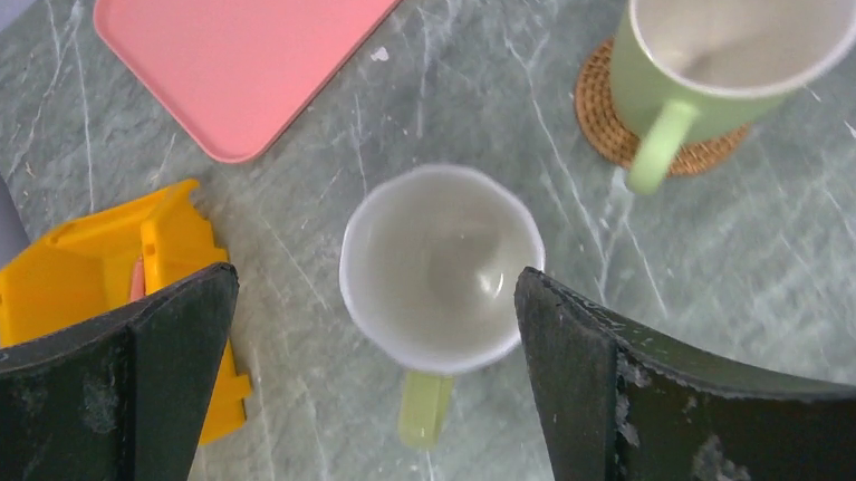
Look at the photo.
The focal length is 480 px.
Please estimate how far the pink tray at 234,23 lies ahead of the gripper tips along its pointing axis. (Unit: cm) 27.4 cm.
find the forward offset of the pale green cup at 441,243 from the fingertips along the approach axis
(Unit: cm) 6.3 cm.
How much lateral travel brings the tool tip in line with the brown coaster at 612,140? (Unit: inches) Right by 5.4 in.
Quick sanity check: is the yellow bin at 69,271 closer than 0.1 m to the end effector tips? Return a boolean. False
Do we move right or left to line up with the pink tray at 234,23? Left.
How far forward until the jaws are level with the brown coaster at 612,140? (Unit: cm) 14.1 cm.
